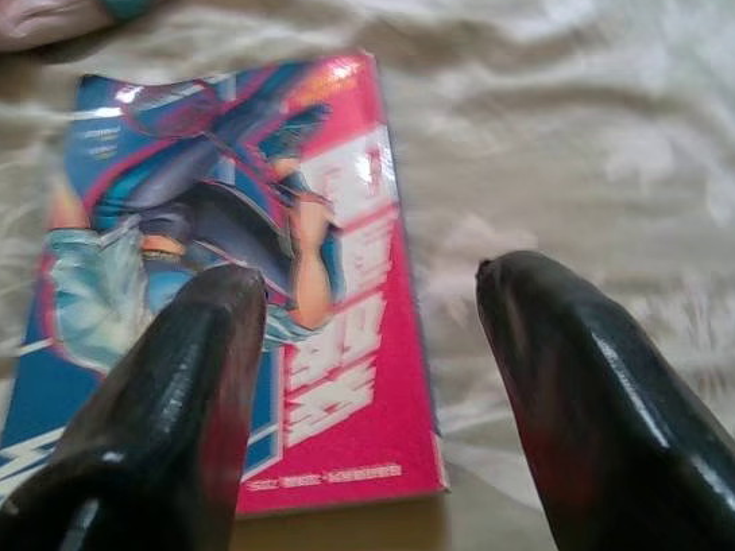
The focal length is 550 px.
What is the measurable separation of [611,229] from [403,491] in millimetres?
136

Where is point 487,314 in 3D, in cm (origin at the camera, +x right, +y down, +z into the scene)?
(2.3, 0.8, 10.5)

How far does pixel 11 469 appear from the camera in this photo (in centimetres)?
17.9

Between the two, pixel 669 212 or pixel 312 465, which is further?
pixel 669 212

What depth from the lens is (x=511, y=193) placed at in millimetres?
236

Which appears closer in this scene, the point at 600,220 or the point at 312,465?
the point at 312,465

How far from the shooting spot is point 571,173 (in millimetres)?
239

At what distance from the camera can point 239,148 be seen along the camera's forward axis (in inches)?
9.89

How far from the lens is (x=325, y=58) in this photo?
28.4 centimetres

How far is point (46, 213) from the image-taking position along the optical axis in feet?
0.814

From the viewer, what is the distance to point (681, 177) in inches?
9.15

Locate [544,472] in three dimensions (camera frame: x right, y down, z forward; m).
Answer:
(0.027, 0.030, 0.081)

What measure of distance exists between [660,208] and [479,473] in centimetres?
13.5

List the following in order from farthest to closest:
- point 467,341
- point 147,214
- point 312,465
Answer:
point 147,214 > point 467,341 > point 312,465

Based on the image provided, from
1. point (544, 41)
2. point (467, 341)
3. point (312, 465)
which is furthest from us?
point (544, 41)

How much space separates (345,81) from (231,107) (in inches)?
2.29

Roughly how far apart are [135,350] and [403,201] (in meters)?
0.184

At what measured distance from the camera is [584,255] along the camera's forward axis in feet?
0.713

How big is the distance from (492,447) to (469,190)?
0.112 m

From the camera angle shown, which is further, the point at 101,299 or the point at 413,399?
the point at 101,299

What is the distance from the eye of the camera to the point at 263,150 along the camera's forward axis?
25.0cm

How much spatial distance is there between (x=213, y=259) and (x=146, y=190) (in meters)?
0.053

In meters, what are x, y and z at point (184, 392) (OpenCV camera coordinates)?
(-0.021, 0.013, 0.060)
